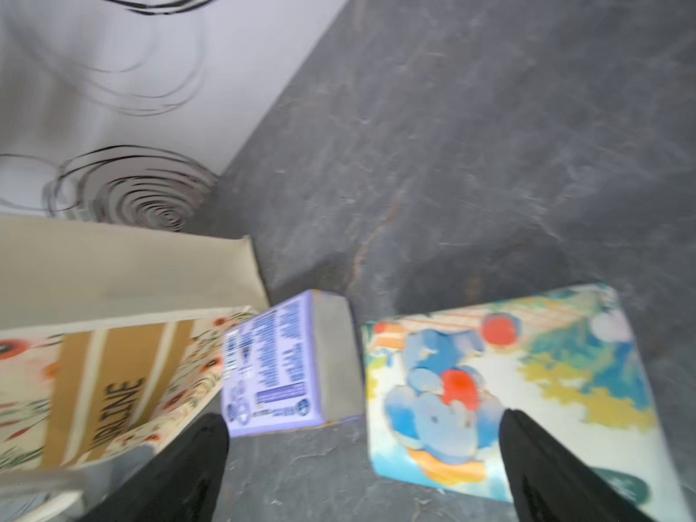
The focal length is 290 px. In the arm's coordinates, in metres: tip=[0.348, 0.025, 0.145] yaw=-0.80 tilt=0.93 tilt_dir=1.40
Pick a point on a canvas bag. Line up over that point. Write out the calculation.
Canvas bag: pixel (80, 361)
Going straight down, the gripper lands at: (454, 394)
Gap right in the image ~ -0.286 m
Gap up in the image ~ 0.004 m
Image right, in the arm's axes = (cos(yaw), sin(yaw)) = (cos(-0.80), sin(-0.80)) = (0.697, -0.717)
Image up, in the arm's axes = (-sin(yaw), cos(yaw)) = (0.717, 0.697)
Move = gap right * image right + gap up * image up = -0.286 * (0.697, -0.717) + 0.004 * (0.717, 0.697) = (-0.196, 0.208) m
Goal = tip + move = (0.348, 0.025) + (-0.196, 0.208) = (0.152, 0.233) m
Distance to move = sqrt((-0.196)**2 + 0.208**2) = 0.286 m
Lined up already (within 0.02 m)? 0.286 >= 0.02, so no
